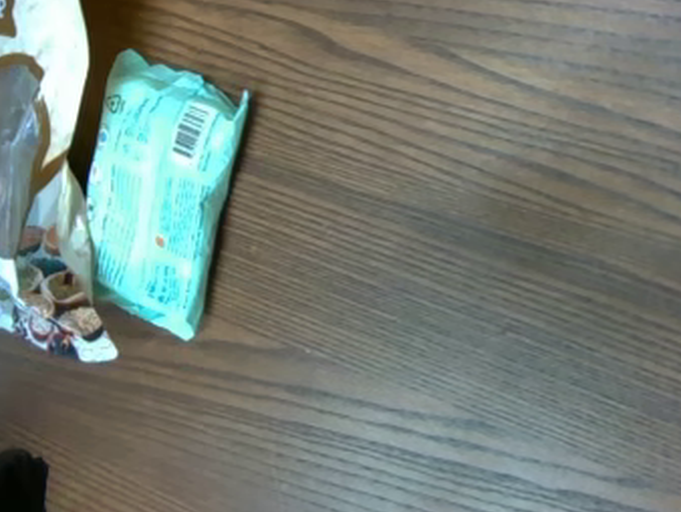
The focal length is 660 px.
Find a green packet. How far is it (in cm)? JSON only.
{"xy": [170, 119], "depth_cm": 30.7}
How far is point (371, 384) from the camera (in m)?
0.329
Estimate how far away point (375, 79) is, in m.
0.298
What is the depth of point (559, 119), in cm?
27.6
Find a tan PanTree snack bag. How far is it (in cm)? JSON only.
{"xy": [5, 39], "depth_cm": 29.9}
